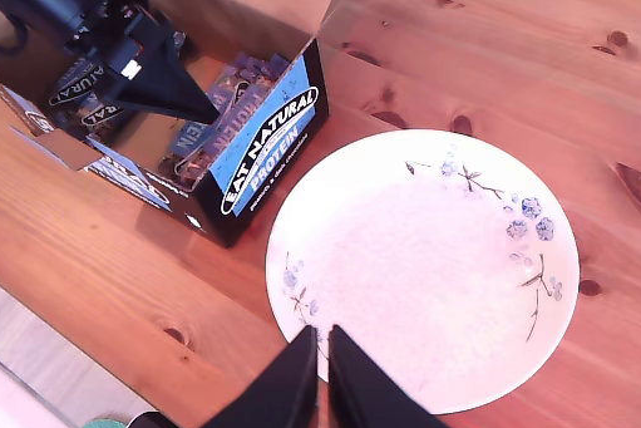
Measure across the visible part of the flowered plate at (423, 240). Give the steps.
Real span ≈ 19.3 cm
Opposite edges: (275, 221), (572, 312)
Span in pixels = √((572 - 275)² + (312 - 221)²) = 311 px
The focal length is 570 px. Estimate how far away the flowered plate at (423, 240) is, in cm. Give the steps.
Distance = focal length × real span / span in pixels = 570 × 19.3 / 311 = 35.4 cm
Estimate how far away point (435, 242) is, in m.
0.391
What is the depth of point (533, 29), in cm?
47.6
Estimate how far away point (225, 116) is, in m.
0.423
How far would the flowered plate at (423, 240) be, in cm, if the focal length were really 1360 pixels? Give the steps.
Distance = focal length × real span / span in pixels = 1360 × 19.3 / 311 = 84.4 cm
